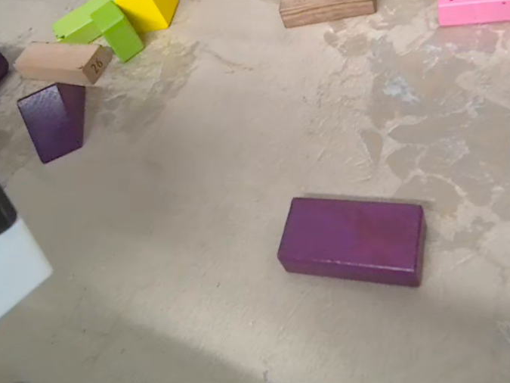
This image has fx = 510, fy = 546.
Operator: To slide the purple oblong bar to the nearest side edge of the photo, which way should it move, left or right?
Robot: right
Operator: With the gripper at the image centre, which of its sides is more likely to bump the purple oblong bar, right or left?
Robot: right
